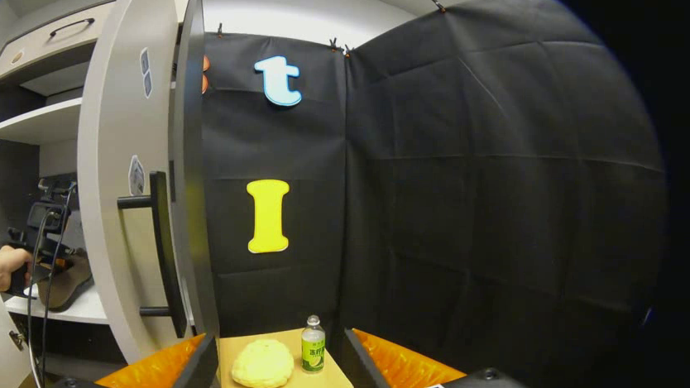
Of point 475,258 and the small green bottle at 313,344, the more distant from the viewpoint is point 475,258.
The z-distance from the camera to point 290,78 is 1.084 meters.
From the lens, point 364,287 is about 1.106 meters away.
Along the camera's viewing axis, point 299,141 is 1.099 meters out.
